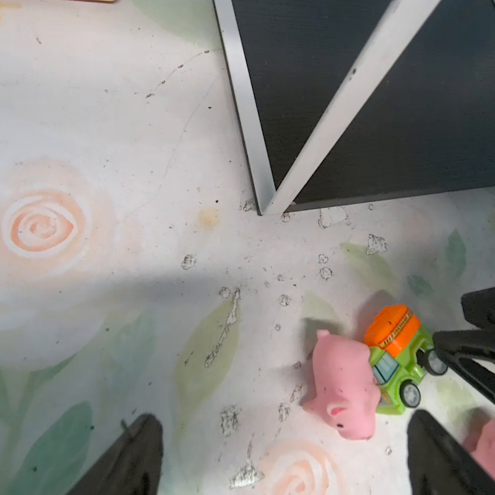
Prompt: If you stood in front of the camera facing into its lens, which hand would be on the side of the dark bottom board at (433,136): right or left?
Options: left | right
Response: left

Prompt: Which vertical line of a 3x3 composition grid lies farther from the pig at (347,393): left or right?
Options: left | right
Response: left

